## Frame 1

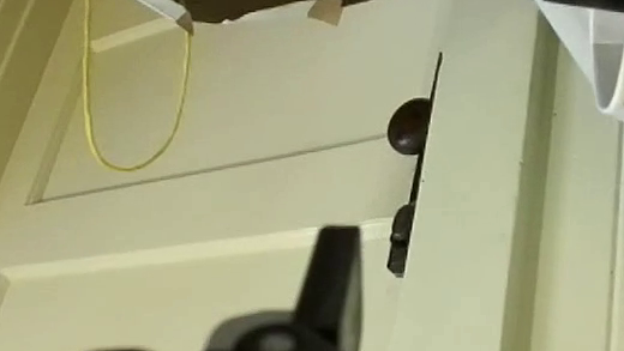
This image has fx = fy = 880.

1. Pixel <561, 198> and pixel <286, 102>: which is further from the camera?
pixel <286, 102>
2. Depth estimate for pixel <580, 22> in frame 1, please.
~15.7 inches
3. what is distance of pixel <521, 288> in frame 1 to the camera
~22.8 inches
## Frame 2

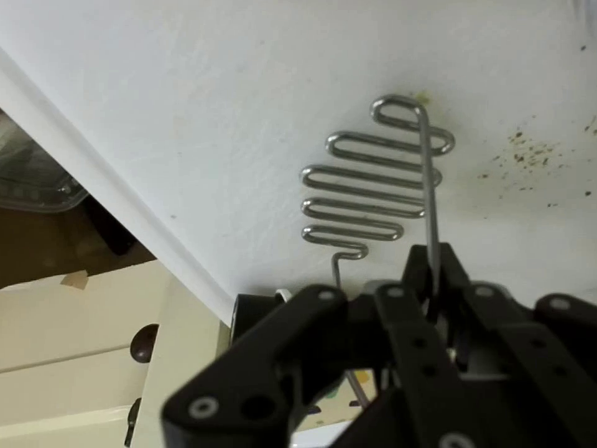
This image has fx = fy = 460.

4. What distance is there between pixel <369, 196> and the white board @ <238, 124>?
~2.8 inches
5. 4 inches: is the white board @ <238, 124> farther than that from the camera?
yep
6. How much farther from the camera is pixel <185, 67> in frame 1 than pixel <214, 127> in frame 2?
39.0 inches
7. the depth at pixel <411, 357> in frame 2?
~3.6 inches
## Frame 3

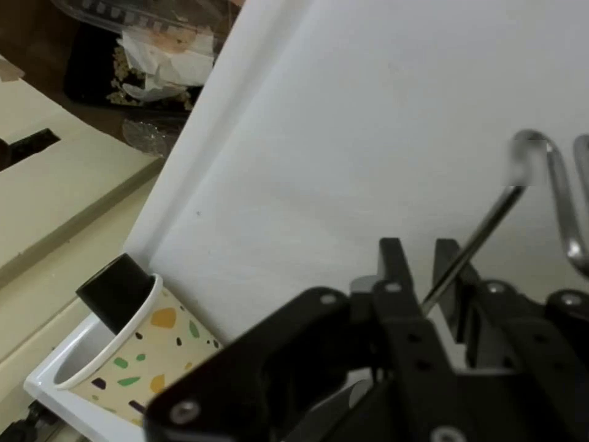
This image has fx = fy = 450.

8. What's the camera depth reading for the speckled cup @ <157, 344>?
~10.5 inches
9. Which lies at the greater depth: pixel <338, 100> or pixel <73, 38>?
pixel <73, 38>
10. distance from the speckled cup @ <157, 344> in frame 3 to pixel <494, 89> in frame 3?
~8.7 inches
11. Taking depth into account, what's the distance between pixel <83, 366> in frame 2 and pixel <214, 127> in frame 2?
~27.2 inches
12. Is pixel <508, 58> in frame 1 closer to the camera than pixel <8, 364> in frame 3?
nope
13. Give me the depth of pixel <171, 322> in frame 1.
~38.8 inches
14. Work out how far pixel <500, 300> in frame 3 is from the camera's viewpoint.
~4.6 inches
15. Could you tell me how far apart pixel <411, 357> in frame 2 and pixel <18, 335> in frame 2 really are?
~37.1 inches
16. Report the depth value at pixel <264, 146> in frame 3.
~8.0 inches
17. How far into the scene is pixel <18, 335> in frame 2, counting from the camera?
~33.8 inches
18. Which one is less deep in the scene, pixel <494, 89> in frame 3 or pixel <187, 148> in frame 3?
pixel <494, 89> in frame 3
